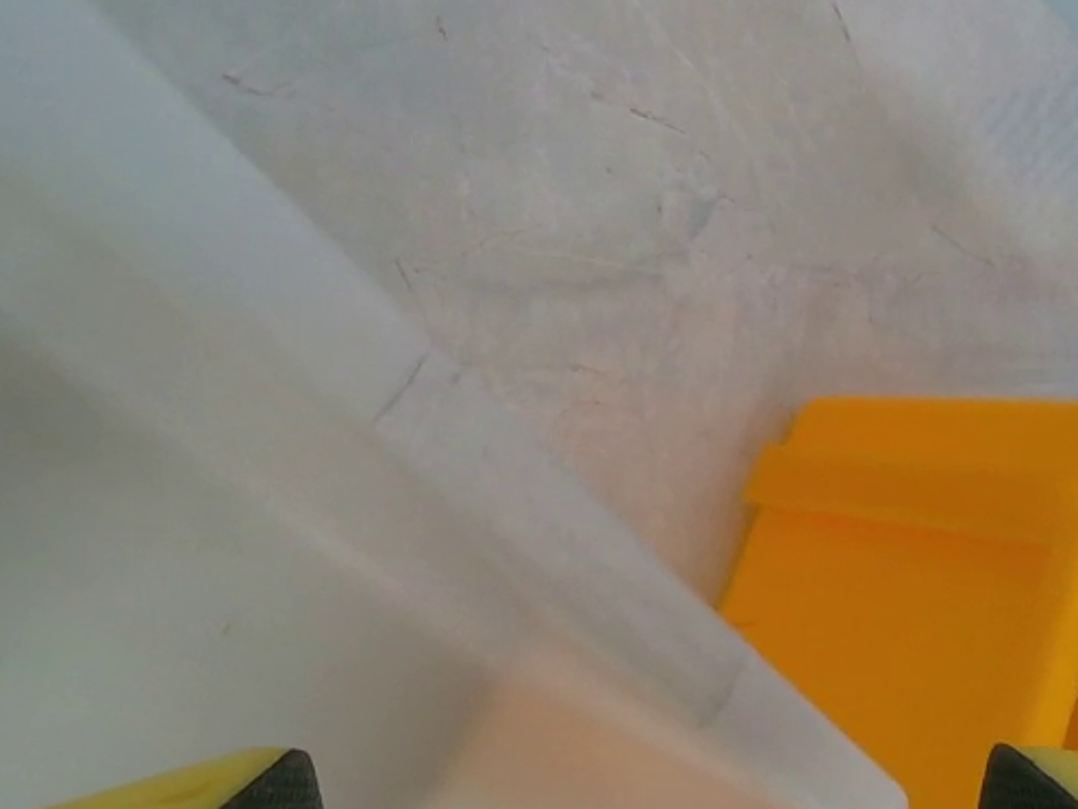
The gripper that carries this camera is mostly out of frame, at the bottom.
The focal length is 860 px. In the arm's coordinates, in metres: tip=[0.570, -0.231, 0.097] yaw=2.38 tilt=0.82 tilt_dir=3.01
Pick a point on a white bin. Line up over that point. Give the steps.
White bin: pixel (485, 751)
Spot straight below the gripper: (399, 681)
Offset right in the image ≈ 0.015 m
Offset up in the image ≈ -0.014 m
Image right, in the arm's axes = (cos(yaw), sin(yaw)) = (cos(2.38), sin(2.38)) = (-0.724, 0.690)
Image up, in the arm's axes = (-sin(yaw), cos(yaw)) = (-0.690, -0.724)
Move = offset right × image right + offset up × image up = 0.015 × (-0.724, 0.690) + (-0.014) × (-0.690, -0.724) = (-0.001, 0.020) m
New position = tip + move = (0.570, -0.231) + (-0.001, 0.020) = (0.569, -0.211) m
Distance to move = √((-0.001)² + 0.020²) = 0.02002 m
Lined up before the move (within 0.02 m)? 0.02002 ≥ 0.02, so no
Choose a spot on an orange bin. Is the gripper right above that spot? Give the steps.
Orange bin: pixel (972, 575)
Spot straight below the gripper: (399, 681)
Offset right in the image ≈ 0.073 m
Offset up in the image ≈ 0.017 m
Image right, in the arm's axes = (cos(yaw), sin(yaw)) = (cos(2.38), sin(2.38)) = (-0.724, 0.690)
Image up, in the arm's axes = (-sin(yaw), cos(yaw)) = (-0.690, -0.724)
Move = offset right × image right + offset up × image up = 0.073 × (-0.724, 0.690) + 0.017 × (-0.690, -0.724) = (-0.065, 0.038) m
New position = tip + move = (0.570, -0.231) + (-0.065, 0.038) = (0.505, -0.193) m
Distance to move = √((-0.065)² + 0.038²) = 0.075 m
Lined up (within 0.02 m)? 0.075 ≥ 0.02, so no
